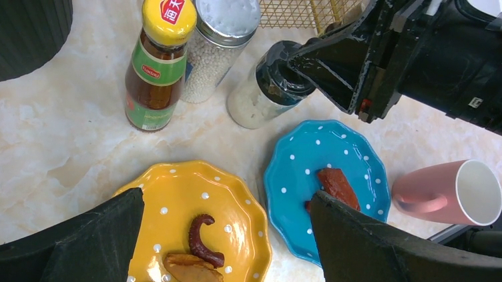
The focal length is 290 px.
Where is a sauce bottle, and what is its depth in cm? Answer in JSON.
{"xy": [156, 67], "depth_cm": 20.5}
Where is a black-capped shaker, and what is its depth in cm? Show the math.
Position in the image: (263, 87)
Edge pixels: (256, 68), (289, 109)
Size in the image = sqrt((289 - 256)^2 + (109 - 68)^2) = 53 px
True size: about 5.8 cm
Distance from the camera = focal length * true size / size in the image = 290 * 5.8 / 53 = 31.7 cm
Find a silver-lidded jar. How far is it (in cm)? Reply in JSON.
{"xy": [219, 47], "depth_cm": 24.0}
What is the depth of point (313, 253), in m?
0.368
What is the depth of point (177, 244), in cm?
32.4
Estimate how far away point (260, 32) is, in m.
0.419
